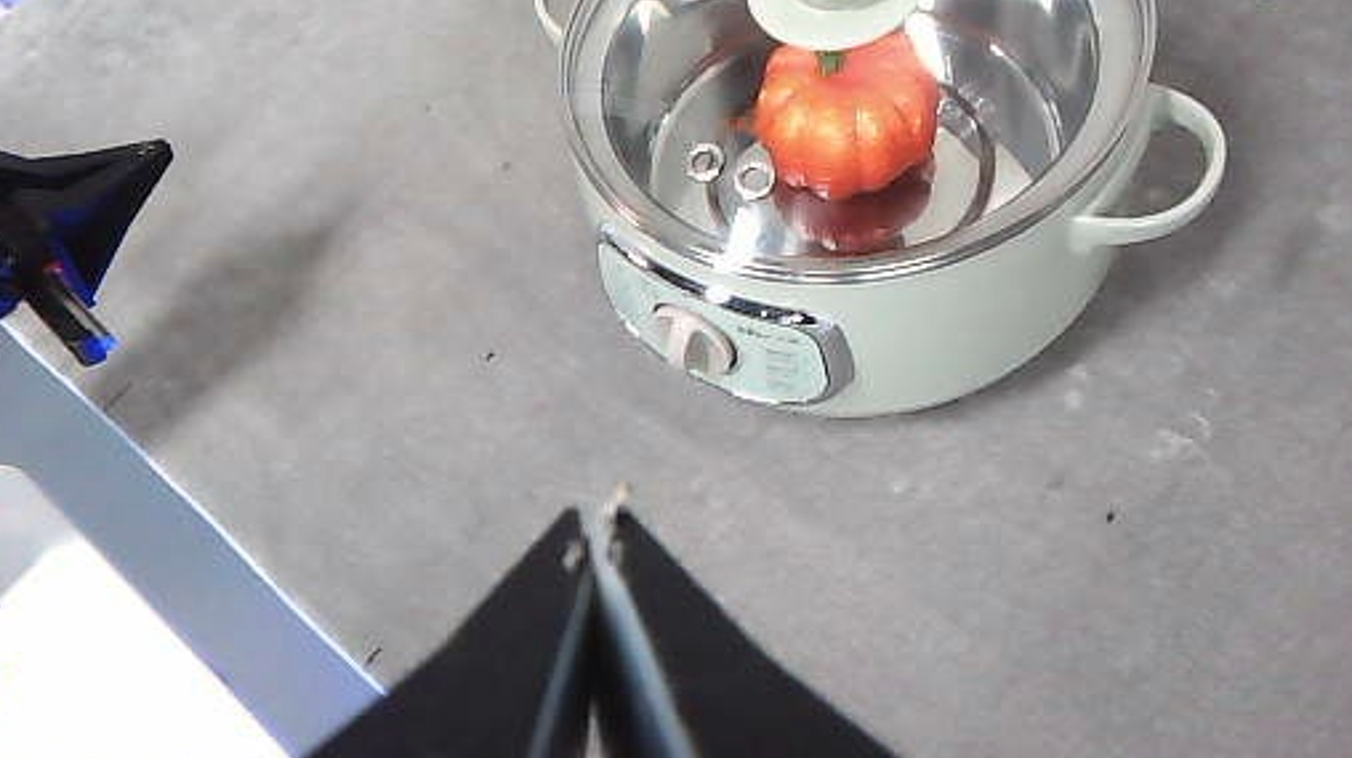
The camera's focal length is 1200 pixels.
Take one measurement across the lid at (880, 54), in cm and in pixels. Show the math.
Actual span ≈ 23.5 cm
Edge pixels: (565, 54), (1148, 54)
Apparent span = 1148 - 565 = 583 px
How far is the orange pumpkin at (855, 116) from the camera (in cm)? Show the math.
Actual span ≈ 7.9 cm
Edge pixels: (754, 129), (934, 107)
Apparent span = √((934 - 754)² + (129 - 107)²) = 181 px
Distance = focal length · actual span / apparent span = 1200 · 7.9 / 181 = 52.4 cm
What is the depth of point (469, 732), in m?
0.083
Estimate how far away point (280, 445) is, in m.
0.614
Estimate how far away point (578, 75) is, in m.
0.525
